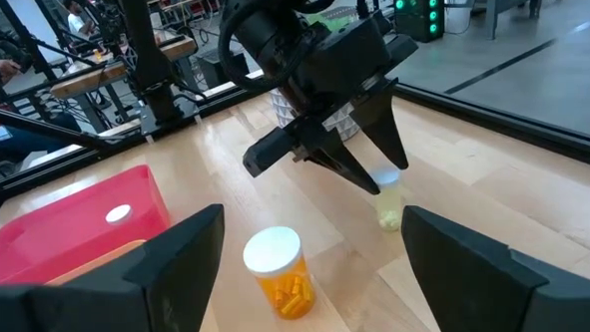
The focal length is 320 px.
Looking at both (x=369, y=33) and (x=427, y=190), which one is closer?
(x=369, y=33)

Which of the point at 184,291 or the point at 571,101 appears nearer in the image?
the point at 184,291

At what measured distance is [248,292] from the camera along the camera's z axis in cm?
29.5

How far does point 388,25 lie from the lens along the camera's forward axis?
233mm

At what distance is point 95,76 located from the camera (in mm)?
1789

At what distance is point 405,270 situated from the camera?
10.84 inches

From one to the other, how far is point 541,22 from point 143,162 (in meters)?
4.340

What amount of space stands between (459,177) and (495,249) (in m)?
0.310

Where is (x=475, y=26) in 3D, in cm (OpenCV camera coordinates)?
(215.5, -166.9, 386.9)

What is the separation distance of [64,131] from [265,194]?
48.7cm

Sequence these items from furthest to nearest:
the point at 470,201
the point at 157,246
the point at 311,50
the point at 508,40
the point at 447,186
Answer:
the point at 508,40, the point at 447,186, the point at 470,201, the point at 311,50, the point at 157,246

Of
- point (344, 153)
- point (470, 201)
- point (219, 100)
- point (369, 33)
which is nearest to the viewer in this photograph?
point (369, 33)

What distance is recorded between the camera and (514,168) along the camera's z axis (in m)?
0.346

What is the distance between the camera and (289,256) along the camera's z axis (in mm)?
233

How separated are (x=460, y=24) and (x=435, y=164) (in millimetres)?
4195

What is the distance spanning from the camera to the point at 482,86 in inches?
101.91

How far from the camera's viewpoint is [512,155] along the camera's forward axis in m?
0.366

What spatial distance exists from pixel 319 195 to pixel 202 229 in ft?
1.021

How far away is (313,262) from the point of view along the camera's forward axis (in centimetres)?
30.6

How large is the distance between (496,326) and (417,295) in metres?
0.207

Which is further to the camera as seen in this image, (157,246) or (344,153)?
(344,153)

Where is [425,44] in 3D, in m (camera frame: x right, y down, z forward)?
(1.533, -1.432, 3.805)

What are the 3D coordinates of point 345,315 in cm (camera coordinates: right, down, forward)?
(4.0, 11.8, 25.4)
